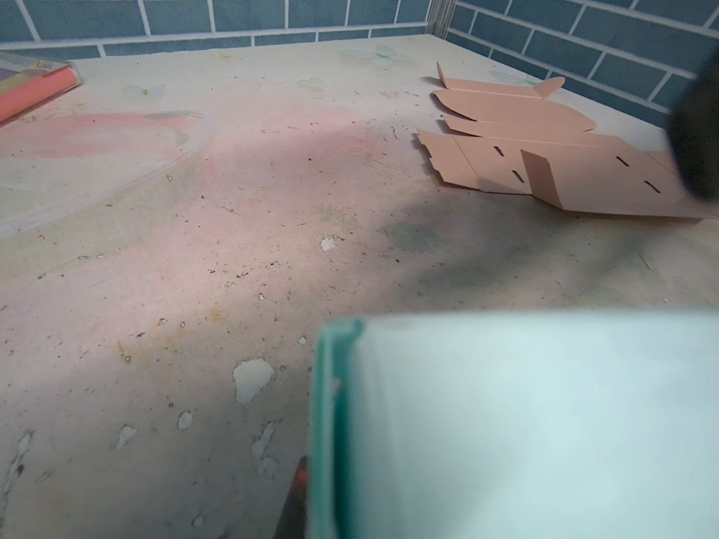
closer one? the surface at (59, 410) / the surface at (202, 60)
surface at (59, 410)

Next: the surface at (175, 252) or the surface at (619, 169), which is closer to the camera?
surface at (175, 252)

which one is more distant the surface at (210, 307) or the surface at (215, 412)
surface at (210, 307)

What depth would a depth sensor at the camera report for the surface at (190, 373)? Use centimetres. Leave out the unit.
13.2

